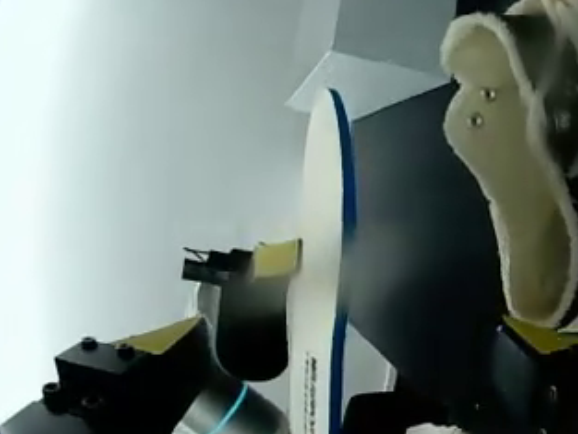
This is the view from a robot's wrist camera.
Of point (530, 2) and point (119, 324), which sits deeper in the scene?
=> Point (119, 324)
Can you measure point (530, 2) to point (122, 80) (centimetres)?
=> 161.9 cm
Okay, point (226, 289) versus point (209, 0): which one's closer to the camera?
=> Point (226, 289)
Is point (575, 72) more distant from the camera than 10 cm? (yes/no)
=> Yes
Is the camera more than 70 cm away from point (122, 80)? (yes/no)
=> Yes
